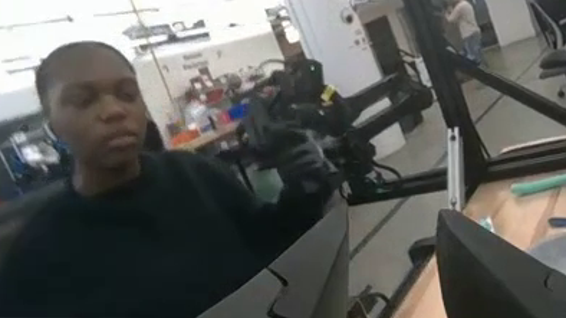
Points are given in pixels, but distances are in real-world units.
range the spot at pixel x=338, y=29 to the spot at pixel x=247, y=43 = 1.0 meters.
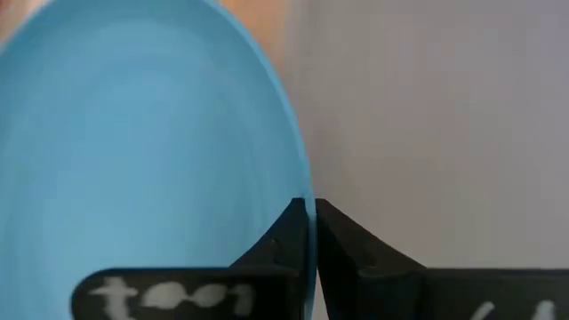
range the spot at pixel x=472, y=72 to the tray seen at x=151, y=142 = 0.2 meters.
